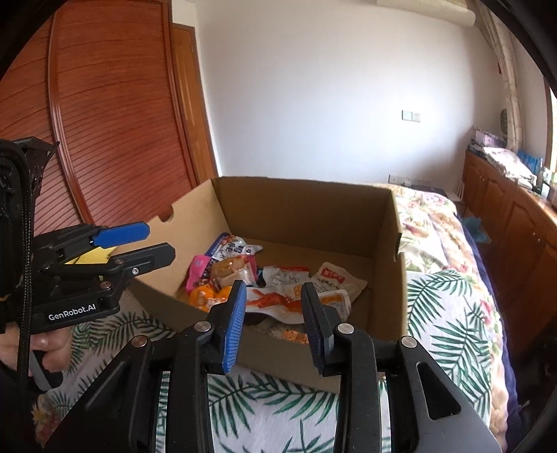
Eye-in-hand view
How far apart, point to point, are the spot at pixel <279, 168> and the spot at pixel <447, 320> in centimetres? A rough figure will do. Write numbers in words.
two hundred one centimetres
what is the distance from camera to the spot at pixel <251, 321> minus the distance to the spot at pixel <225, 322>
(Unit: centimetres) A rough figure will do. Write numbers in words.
sixteen centimetres
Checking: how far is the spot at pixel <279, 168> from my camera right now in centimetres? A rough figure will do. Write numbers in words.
two hundred six centimetres
